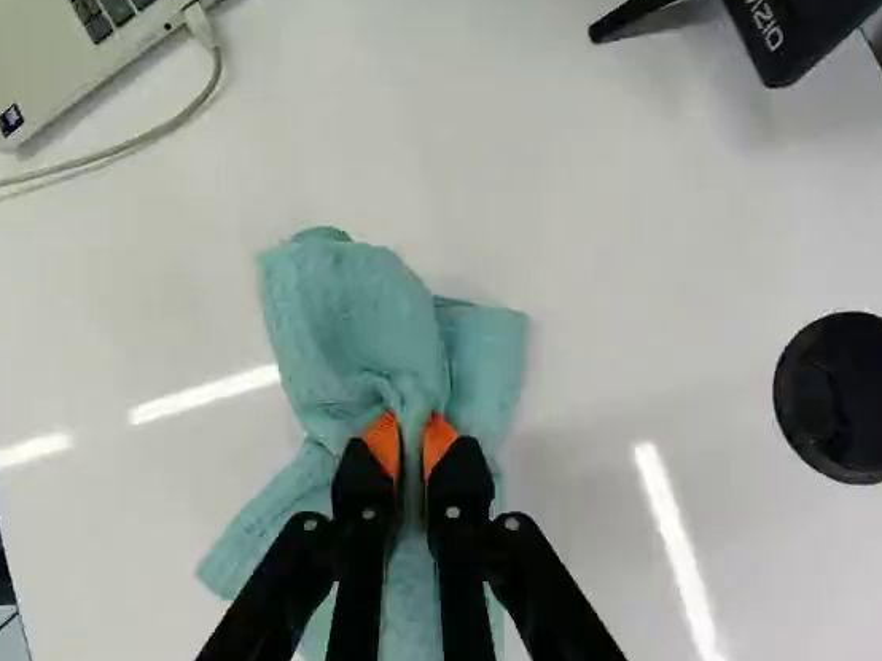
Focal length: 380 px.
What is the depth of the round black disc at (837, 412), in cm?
19.9
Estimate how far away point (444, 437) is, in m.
0.160
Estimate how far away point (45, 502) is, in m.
0.224
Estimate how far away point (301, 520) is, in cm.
12.6
